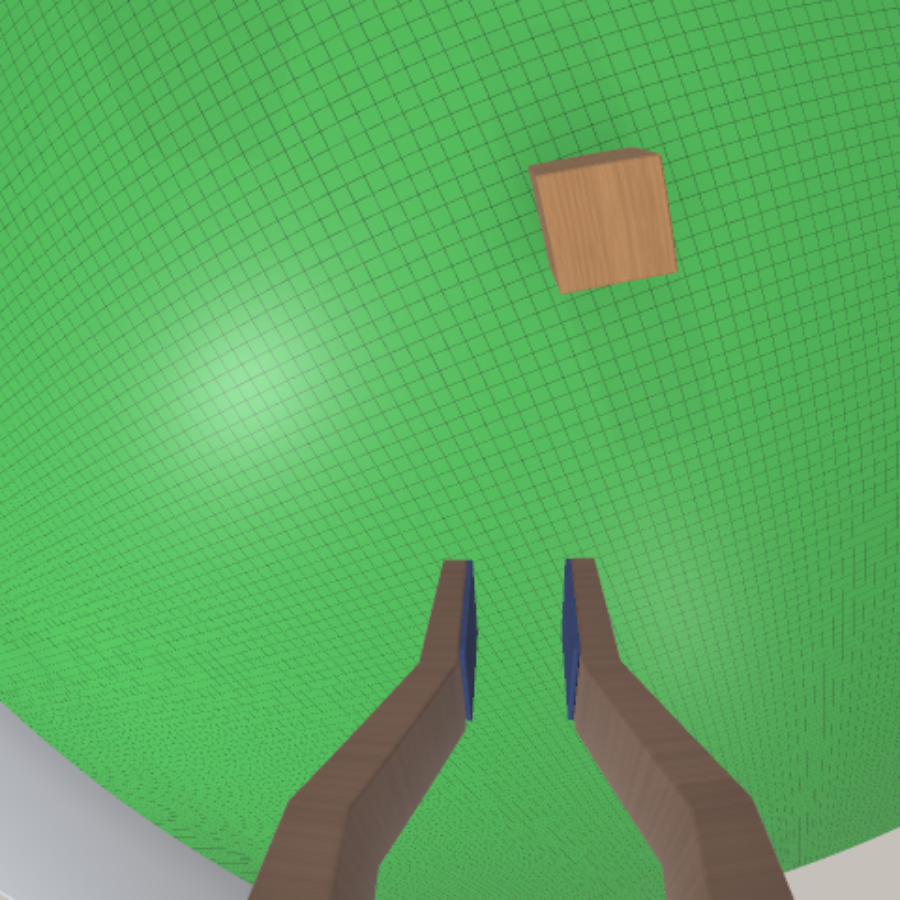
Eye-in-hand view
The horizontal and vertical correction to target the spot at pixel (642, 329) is 2 inches right and 0 inches up.
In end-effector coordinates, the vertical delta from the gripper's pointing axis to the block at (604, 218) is 3 inches up.
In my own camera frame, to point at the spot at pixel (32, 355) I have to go up.
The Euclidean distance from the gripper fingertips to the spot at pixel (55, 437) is 12 inches.
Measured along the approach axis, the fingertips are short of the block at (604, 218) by 4 inches.
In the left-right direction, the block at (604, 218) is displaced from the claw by 1 inch right.
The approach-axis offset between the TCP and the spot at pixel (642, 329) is 6 inches.
